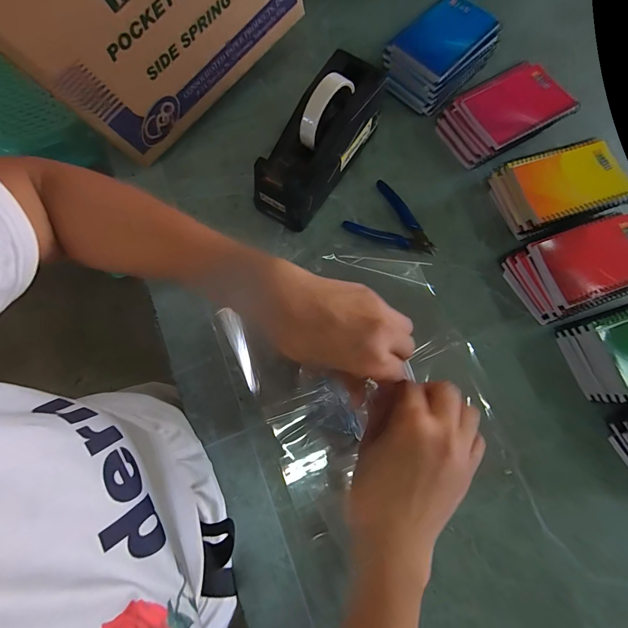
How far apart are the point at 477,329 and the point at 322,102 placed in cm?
32.7

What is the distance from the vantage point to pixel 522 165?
1.458 ft

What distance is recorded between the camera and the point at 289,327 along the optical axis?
21.5cm

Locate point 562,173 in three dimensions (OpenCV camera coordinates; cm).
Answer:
(32.0, -18.1, 44.3)

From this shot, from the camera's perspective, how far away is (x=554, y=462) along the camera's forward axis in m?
0.405

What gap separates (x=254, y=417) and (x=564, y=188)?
1.587 feet

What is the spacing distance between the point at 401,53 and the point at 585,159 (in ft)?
0.926

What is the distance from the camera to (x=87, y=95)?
36.6 cm

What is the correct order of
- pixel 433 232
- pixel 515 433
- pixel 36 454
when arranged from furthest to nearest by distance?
pixel 433 232, pixel 515 433, pixel 36 454

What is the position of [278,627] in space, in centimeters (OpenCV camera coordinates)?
(-3.7, 32.7, 35.9)

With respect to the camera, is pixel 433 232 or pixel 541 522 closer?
pixel 541 522

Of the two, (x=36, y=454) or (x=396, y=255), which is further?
(x=396, y=255)

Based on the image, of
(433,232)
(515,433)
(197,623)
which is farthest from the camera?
(433,232)

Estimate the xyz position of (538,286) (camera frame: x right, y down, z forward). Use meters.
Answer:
(0.274, -0.034, 0.421)

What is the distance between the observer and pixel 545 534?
37.8 centimetres

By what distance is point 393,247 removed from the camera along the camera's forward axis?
46.2 centimetres

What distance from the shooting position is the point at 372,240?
0.465 metres

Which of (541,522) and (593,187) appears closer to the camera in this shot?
(541,522)

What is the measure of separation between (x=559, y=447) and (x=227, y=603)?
0.406m

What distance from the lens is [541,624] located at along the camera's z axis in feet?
1.180

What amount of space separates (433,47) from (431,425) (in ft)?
1.728

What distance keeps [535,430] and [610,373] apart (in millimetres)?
103

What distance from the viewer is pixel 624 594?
37.5cm
